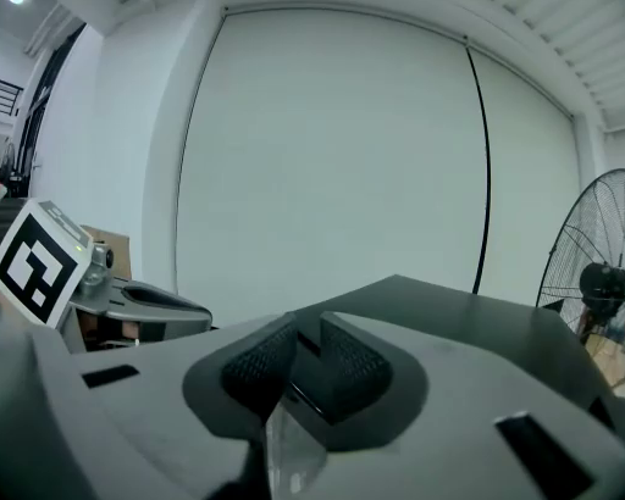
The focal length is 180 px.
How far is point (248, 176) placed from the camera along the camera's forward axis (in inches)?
32.26

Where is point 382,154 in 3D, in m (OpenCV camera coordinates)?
(0.344, -0.456, 0.785)

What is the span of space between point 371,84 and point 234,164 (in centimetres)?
83.3

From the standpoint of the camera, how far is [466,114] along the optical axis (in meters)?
0.717

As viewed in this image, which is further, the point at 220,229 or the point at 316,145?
the point at 220,229

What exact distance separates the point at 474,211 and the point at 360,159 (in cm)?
71.7

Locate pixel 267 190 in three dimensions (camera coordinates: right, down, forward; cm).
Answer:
(-21.3, -27.9, 83.1)

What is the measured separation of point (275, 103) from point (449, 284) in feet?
4.439

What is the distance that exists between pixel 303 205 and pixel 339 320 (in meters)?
0.779

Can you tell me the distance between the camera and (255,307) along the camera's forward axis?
0.940 meters

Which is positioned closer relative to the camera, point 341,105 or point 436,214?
point 341,105

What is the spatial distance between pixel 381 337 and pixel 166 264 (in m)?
1.124

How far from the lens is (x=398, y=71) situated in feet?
2.254

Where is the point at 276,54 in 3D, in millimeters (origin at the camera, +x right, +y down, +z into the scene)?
(-203, -1084, 682)

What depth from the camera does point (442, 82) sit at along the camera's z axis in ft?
2.244

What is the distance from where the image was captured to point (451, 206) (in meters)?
0.823

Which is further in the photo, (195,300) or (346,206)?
(195,300)

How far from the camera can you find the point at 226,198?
84.1 cm

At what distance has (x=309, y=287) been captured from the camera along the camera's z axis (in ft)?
2.987

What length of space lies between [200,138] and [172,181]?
27.6 centimetres

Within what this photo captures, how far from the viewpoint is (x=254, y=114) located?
75.8cm
